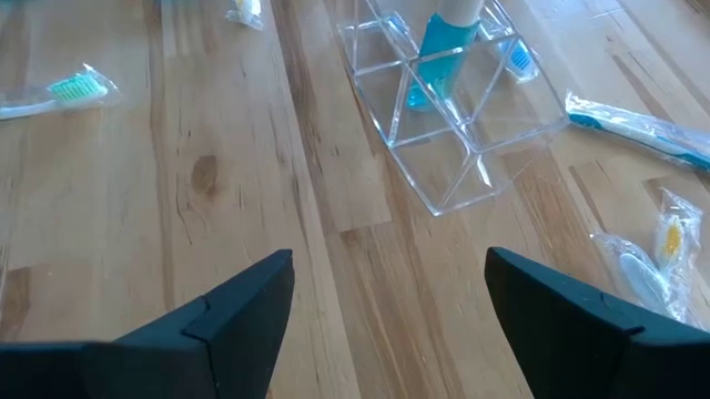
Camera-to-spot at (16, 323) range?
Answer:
About 18.9 centimeters
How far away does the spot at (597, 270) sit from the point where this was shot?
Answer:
About 21.9 centimeters
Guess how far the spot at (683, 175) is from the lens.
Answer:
About 25.2 centimeters
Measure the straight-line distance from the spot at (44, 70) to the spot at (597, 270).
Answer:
About 40.3 centimeters
